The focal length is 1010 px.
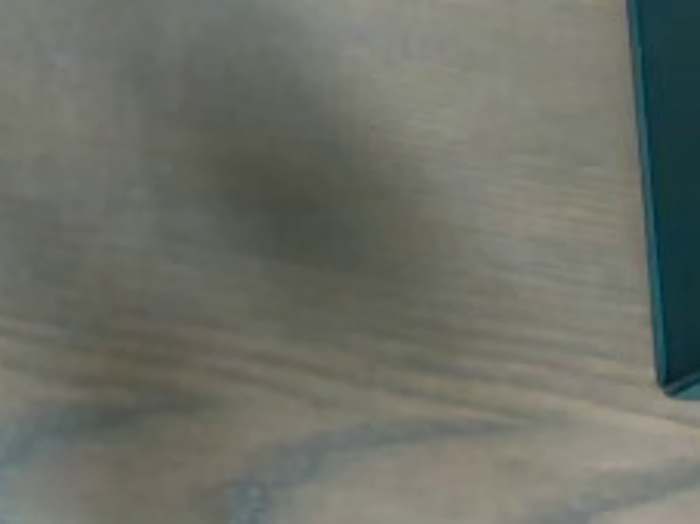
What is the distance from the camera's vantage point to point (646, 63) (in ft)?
1.314

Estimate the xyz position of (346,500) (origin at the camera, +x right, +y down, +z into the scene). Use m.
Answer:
(-0.001, 0.078, 0.330)

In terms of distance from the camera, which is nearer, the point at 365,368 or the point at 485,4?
the point at 365,368

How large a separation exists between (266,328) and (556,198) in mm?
123

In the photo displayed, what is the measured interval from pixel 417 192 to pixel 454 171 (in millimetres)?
18

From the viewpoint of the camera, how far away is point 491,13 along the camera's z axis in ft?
1.330

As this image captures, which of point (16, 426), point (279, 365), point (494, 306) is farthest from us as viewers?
point (494, 306)

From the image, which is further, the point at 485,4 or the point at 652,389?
the point at 485,4

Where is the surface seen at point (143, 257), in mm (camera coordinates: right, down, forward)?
(-70, -2, 344)

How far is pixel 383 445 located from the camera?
338 mm

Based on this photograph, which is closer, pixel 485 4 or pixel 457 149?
pixel 457 149

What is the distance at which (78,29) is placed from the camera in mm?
367

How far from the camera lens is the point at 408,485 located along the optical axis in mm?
336

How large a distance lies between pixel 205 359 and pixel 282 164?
3.03 inches

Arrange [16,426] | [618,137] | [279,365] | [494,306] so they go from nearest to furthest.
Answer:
[16,426]
[279,365]
[494,306]
[618,137]

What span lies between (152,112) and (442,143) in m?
0.108

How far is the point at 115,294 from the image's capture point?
33.7 cm

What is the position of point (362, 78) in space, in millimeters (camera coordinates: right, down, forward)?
(5, -71, 383)

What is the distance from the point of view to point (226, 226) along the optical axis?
35.3 cm

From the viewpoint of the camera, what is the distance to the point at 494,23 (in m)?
0.404

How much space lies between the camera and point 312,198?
14.29 inches

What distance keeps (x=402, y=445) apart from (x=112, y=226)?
12.4 cm

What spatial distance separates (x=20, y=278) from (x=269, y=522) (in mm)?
114
